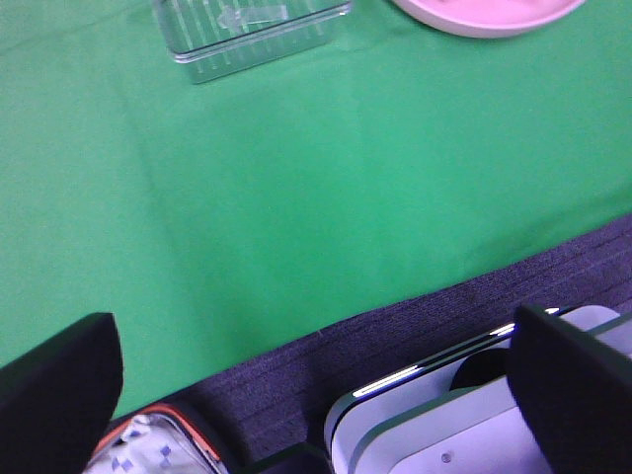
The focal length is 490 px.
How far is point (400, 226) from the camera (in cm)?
36.3
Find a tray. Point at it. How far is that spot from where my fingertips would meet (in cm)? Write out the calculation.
Where the fingertips would meet: pixel (313, 343), depth: about 12.1 cm
Tray: pixel (246, 36), depth: about 33.9 cm
Forward = object depth - fingertip depth = 33.9 - 12.1 = 21.8 cm
Right of the fingertips: about -4.7 cm
Down from the fingertips: about -15.6 cm
Total distance = sqrt(forward^2 + right^2 + down^2) = sqrt(21.8^2 + (-4.7)^2 + (-15.6)^2) = 27.2 cm
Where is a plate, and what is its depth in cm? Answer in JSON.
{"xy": [483, 15], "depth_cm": 39.3}
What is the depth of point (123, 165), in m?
0.36
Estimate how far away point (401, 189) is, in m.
0.37
